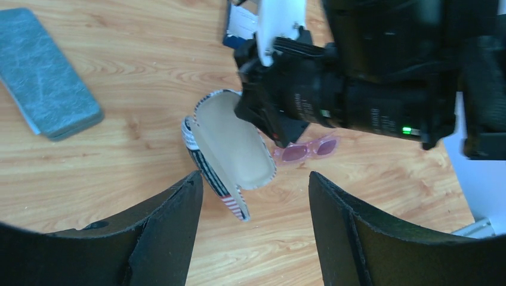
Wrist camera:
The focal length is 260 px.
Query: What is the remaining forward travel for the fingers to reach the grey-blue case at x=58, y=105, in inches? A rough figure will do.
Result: Close to 6in.
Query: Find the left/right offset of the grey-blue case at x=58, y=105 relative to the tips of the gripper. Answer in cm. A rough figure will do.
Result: Close to 23cm to the left.
